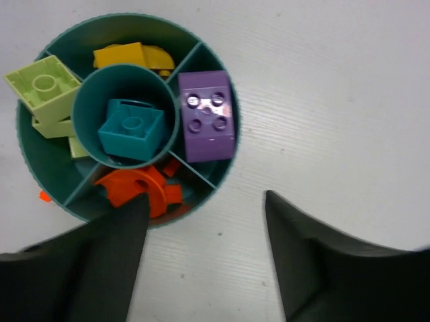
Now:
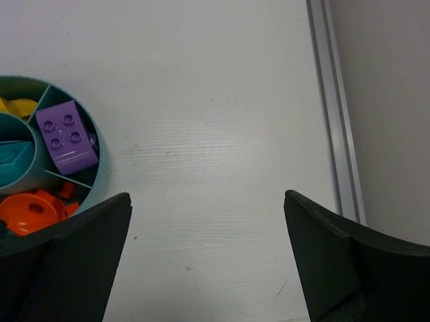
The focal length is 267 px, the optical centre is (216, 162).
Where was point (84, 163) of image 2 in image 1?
[216, 156]
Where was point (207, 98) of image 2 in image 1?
[347, 97]
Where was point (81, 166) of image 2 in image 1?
[212, 159]
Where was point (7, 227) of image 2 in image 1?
[107, 194]
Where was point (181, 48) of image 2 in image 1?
[337, 24]
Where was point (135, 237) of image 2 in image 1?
[219, 234]
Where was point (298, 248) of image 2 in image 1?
on the gripper
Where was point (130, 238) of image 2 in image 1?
[213, 232]
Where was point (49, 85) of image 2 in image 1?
[199, 42]
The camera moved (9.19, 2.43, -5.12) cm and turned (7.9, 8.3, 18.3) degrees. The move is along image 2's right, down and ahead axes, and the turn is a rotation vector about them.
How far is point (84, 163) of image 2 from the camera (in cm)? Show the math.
Match in image 1: (216, 156)
Lens distortion: small
With the camera's turn undone = (216, 156) rotated by (-7.9, -8.3, -18.3) degrees = (182, 199)
Shift in x = 182 - 84 = 98 px
Pixels from centre = 182 - 216 = -34 px
Depth = (focal length * move right - pixels from centre * move ahead) / shift = (267 * 9.19 - (-34) * (-5.12)) / 98 = (2453.73 - 174.08) / 98 = 2279.65 / 98 = 23.3 cm
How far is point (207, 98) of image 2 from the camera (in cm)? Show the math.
Match in image 1: (347, 97)
Lens distortion: small
With the camera's turn undone = (347, 97) rotated by (-7.9, -8.3, -18.3) degrees = (281, 108)
Shift in x = 281 - 207 = 74 px
Pixels from centre = 281 - 216 = 65 px
Depth = (focal length * move right - pixels from centre * move ahead) / shift = (267 * 9.19 - 65 * (-5.12)) / 74 = (2453.73 - (-332.8)) / 74 = 2786.53 / 74 = 37.7 cm
